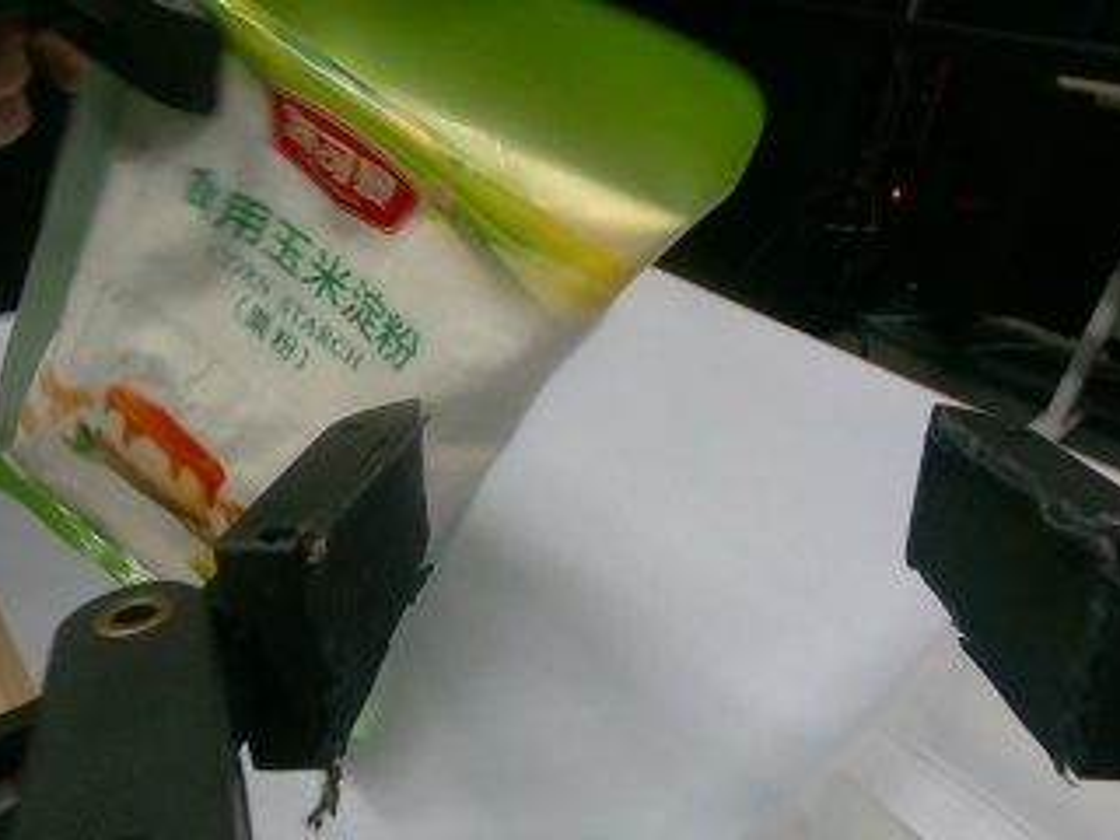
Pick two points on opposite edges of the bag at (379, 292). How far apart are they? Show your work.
Physical size ≈ 10.9 cm
Opposite edges: (159, 106), (520, 411)
Apparent size = √((520 − 159)² + (411 − 106)²) = 473 px
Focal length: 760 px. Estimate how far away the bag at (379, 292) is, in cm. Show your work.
Distance from the camera = focal length × physical size / apparent size = 760 × 10.9 / 473 = 17.5 cm
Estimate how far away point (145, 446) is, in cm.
19.5
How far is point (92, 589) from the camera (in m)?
0.32
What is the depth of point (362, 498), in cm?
7.4
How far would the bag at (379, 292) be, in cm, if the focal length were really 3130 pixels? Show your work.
Distance from the camera = focal length × physical size / apparent size = 3130 × 10.9 / 473 = 72.1 cm
